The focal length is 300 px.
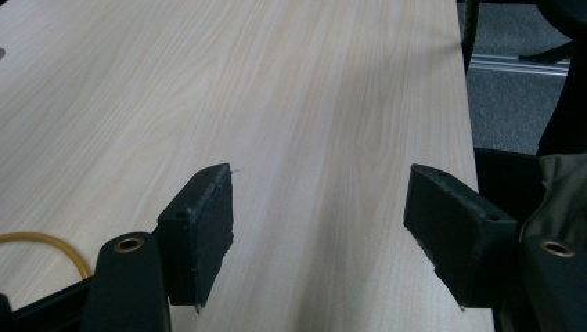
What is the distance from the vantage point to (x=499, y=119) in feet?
3.596

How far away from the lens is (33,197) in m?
0.225

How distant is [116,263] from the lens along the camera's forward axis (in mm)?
62

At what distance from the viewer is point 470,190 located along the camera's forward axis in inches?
3.21

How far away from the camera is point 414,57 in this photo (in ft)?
0.932

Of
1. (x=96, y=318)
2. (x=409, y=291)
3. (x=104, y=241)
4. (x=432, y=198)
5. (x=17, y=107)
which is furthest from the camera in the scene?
(x=17, y=107)

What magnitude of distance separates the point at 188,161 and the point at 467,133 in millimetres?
216

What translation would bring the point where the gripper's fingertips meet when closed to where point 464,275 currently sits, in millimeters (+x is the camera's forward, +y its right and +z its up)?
(-38, 32, -21)

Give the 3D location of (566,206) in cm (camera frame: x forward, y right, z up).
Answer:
(29.8, 27.6, -4.2)

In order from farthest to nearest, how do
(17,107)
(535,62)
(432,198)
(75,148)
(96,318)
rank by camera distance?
(535,62) > (17,107) > (75,148) > (432,198) > (96,318)

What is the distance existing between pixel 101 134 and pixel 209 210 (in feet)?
0.758

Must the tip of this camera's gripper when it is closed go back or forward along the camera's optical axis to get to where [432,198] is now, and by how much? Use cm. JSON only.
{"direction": "back", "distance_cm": 2.4}

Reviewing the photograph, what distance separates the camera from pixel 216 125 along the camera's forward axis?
25.3 cm

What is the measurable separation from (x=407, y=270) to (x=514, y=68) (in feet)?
4.784

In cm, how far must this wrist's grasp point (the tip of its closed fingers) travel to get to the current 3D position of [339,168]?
10.9

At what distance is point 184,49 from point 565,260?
0.344 metres

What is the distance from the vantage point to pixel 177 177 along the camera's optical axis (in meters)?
0.225

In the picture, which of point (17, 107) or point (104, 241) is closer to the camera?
point (104, 241)

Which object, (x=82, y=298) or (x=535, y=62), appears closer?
(x=82, y=298)

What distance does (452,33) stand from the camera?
0.301 m

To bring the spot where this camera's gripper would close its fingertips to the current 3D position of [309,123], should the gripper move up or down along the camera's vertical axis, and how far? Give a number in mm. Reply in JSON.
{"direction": "up", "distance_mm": 41}

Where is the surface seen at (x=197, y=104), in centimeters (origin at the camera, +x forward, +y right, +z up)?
(26.9, -8.5, 5.5)

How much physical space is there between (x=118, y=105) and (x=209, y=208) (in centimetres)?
25.0

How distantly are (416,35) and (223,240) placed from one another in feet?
0.994

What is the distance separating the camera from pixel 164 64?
1.013ft

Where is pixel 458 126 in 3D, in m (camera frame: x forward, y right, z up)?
(0.233, 0.130, 0.030)

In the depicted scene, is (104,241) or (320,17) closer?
(104,241)
